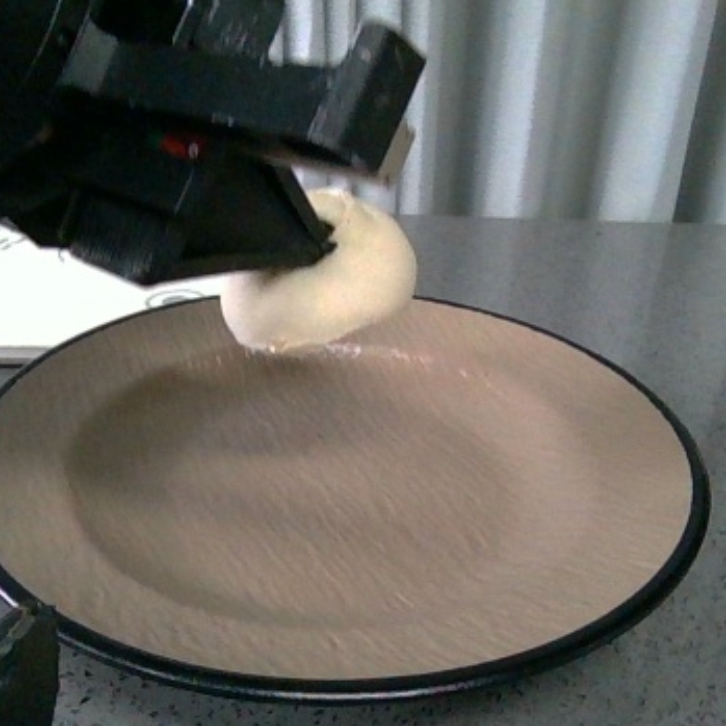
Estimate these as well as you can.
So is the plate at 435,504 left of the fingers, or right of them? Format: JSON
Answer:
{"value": "right"}
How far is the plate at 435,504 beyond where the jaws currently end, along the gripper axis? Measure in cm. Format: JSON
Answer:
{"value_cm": 15.5}
